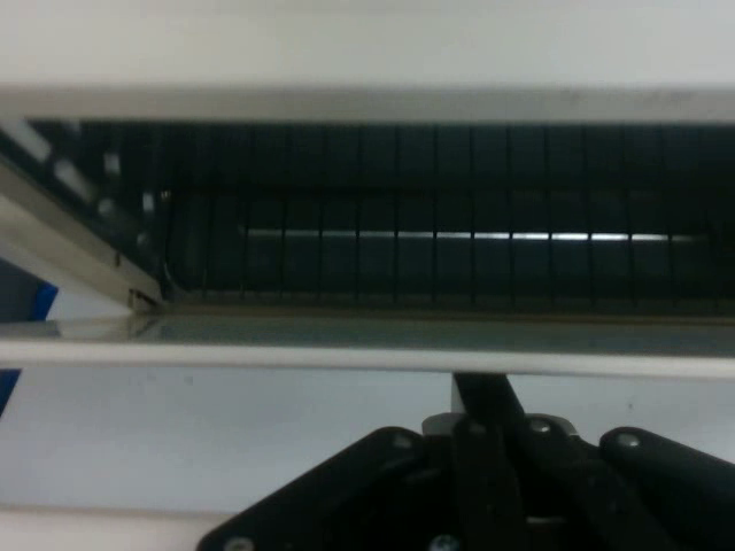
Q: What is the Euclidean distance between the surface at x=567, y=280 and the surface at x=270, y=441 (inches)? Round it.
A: About 8 inches
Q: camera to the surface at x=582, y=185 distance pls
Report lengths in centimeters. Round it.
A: About 45 centimeters
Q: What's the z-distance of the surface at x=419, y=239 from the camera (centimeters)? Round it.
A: About 44 centimeters
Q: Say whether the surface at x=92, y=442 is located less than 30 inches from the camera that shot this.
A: Yes
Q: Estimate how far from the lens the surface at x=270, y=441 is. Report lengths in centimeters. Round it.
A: About 44 centimeters
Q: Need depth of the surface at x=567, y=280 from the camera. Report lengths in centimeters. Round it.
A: About 43 centimeters
